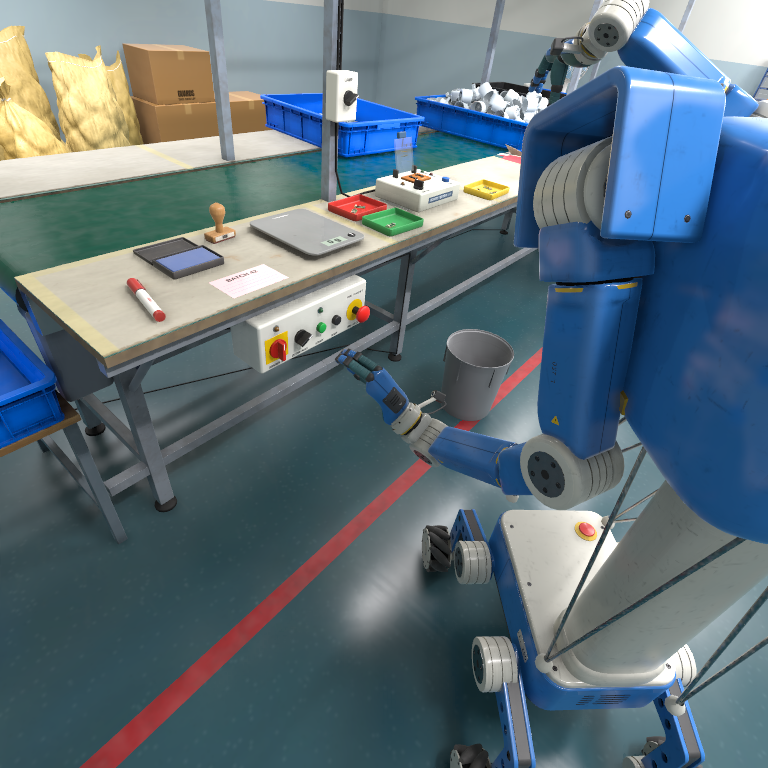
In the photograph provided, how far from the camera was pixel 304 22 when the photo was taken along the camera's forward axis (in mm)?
4547

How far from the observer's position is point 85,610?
43.52 inches

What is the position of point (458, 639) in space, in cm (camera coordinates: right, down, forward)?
(18.2, 62.4, 113.9)

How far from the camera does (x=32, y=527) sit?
4.113ft

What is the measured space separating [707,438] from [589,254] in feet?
0.660

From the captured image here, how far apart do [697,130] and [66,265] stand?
96.9cm

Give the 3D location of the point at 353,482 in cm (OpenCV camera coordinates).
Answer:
(-9.7, 31.2, 147.8)

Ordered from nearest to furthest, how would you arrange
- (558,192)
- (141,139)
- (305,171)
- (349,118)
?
1. (558,192)
2. (349,118)
3. (305,171)
4. (141,139)

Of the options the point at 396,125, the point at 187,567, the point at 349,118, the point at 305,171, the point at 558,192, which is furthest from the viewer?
the point at 396,125

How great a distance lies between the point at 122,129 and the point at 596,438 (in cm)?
388.5

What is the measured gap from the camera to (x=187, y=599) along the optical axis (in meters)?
1.148

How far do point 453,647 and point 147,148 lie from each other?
1699 millimetres

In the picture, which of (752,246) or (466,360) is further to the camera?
(466,360)

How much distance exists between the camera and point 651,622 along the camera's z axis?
0.646 metres

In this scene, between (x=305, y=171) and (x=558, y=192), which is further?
(x=305, y=171)

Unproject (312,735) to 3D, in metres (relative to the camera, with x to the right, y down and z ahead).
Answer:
(-0.147, 0.725, 0.962)

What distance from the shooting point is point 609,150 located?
439mm

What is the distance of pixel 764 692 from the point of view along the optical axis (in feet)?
3.656

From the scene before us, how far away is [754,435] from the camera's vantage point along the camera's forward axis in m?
0.375

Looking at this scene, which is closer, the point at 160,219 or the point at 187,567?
the point at 160,219

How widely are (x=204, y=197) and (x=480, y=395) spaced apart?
106.6 cm

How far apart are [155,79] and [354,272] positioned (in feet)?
11.523

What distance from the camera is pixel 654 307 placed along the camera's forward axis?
1.625 feet
